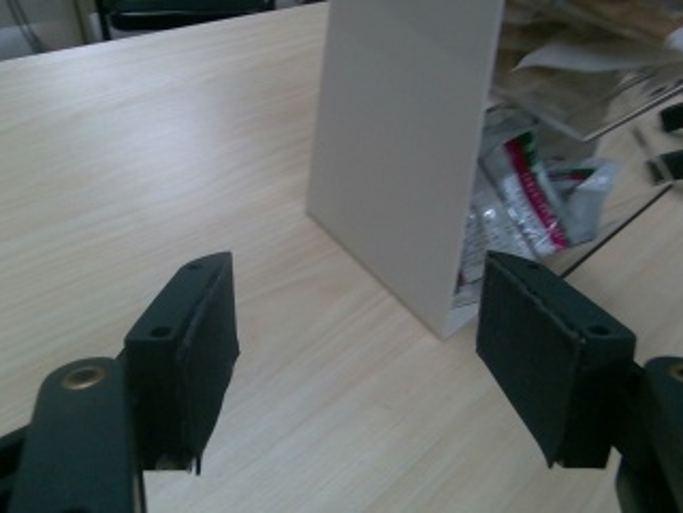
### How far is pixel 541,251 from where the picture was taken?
22.2 cm.

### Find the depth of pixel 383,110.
22.3 cm.

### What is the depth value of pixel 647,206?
38.5 cm.

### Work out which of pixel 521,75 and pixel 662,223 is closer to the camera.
Pixel 521,75.

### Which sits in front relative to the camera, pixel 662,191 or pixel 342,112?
Pixel 342,112.

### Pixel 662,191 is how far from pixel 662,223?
5.1 cm.

